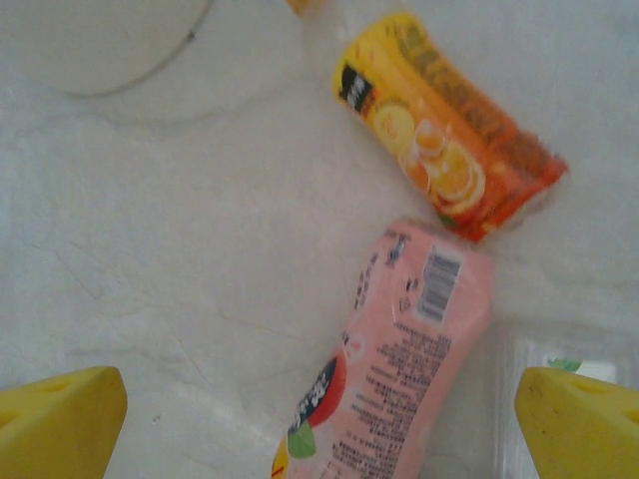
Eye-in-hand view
Looking at this photo, what's the depth of the pink bottle seen at (409, 359)? No need to be exact. -> about 18 centimetres
Looking at this photo, what's the depth of the yellow-orange bottle seen at (448, 130)? No need to be exact. -> about 19 centimetres
Looking at this photo, what's the depth of the spot at (270, 46)? No need to be exact. -> about 29 centimetres
Looking at this photo, what's the depth of the spot at (137, 388)? No need to be exact. -> about 29 centimetres
Looking at this photo, what's the depth of the spot at (143, 222)? No need to be exact. -> about 30 centimetres
Looking at this photo, what's the depth of the spot at (307, 291)? No need to be exact. -> about 26 centimetres
